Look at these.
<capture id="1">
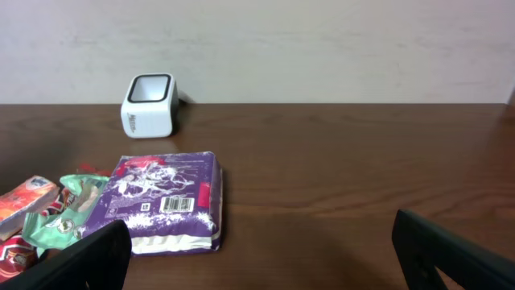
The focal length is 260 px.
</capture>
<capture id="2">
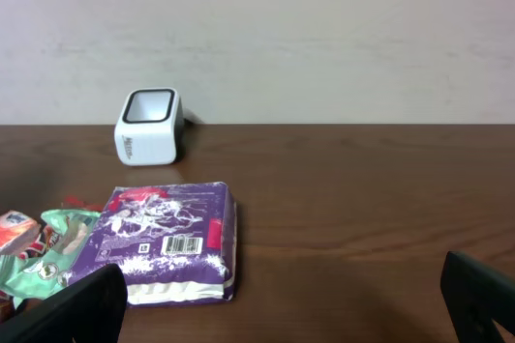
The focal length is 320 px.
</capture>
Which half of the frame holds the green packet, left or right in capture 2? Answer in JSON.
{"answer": "left"}

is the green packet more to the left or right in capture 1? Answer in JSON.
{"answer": "left"}

